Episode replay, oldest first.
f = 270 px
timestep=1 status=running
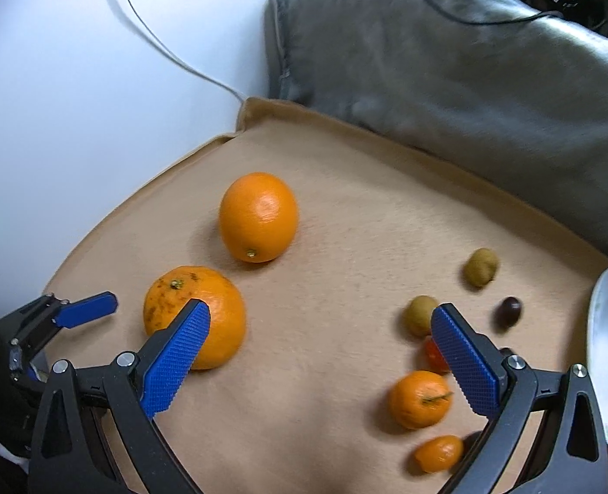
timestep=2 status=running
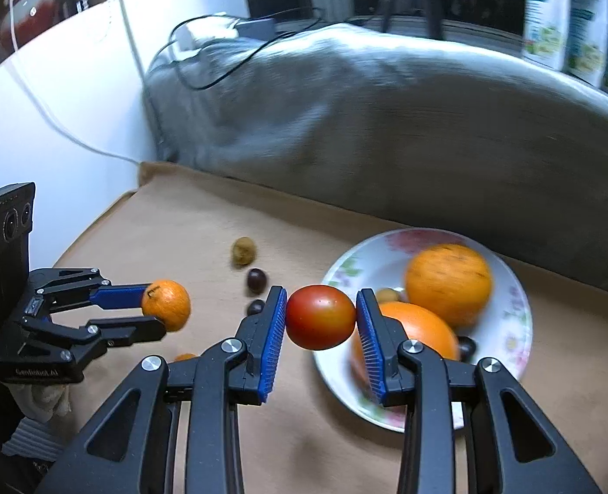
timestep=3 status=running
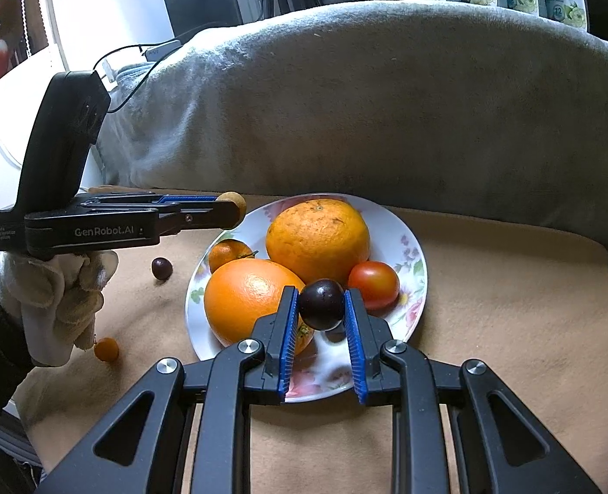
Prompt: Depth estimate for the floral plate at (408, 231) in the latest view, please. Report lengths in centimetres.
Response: Roughly 18.7 cm from the viewpoint.

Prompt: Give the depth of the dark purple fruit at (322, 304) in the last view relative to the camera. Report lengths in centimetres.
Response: I'd estimate 11.3 cm.

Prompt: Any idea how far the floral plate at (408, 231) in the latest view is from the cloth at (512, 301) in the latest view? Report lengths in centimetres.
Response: The distance is about 9.9 cm.

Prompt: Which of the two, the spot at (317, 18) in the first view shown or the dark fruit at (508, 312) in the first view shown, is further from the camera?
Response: I'd go with the spot at (317, 18) in the first view shown.

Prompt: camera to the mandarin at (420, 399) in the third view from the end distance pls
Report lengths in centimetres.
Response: Close to 12.5 cm.

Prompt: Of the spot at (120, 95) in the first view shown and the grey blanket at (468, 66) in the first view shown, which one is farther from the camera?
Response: It's the spot at (120, 95) in the first view shown.

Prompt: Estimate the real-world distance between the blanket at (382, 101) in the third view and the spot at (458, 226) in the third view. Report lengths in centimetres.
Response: Roughly 11.9 cm in a straight line.

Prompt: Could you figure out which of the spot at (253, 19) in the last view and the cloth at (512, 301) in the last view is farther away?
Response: Looks like the spot at (253, 19) in the last view.

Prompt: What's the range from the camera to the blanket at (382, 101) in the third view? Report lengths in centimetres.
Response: 16.3 cm or so.

